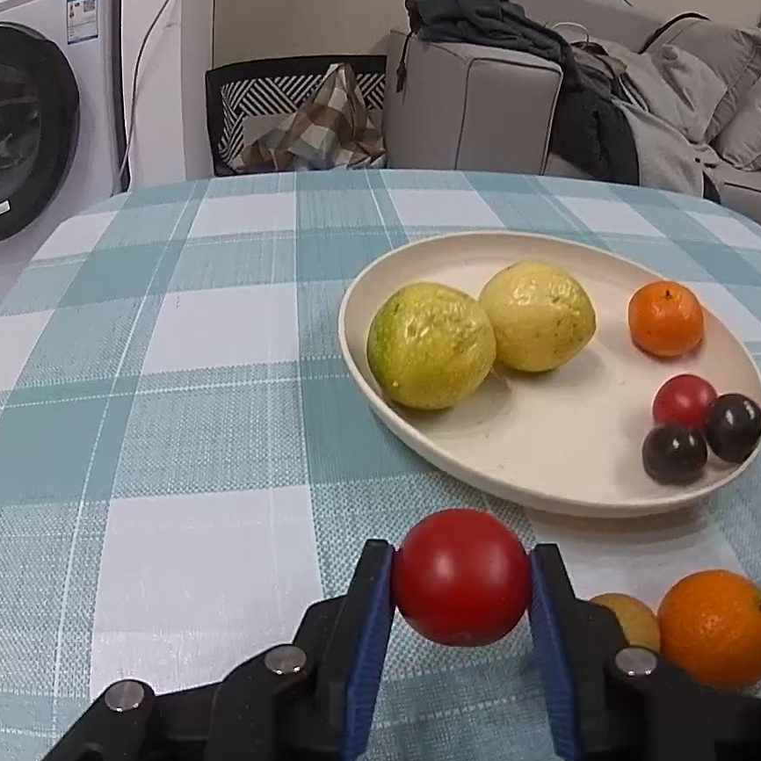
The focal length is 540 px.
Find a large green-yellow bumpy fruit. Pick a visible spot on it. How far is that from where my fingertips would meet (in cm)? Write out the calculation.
Where the fingertips would meet: at (456, 559), depth ≈ 13.1 cm
Large green-yellow bumpy fruit: at (429, 340), depth ≈ 18.3 cm
Ahead = object depth − fingertip depth = 18.3 − 13.1 = 5.2 cm
Right of the fingertips ≈ -0.9 cm
Down from the fingertips ≈ -6.1 cm
Distance = √(ahead² + right² + down²) = √(5.2² + (-0.9)² + (-6.1)²) = 8.1 cm
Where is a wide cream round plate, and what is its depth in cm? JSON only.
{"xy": [555, 443], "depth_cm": 21.2}
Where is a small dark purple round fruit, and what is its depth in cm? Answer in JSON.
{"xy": [673, 451], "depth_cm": 18.9}
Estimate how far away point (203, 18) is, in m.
0.917
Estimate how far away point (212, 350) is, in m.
0.232
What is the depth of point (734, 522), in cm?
19.6
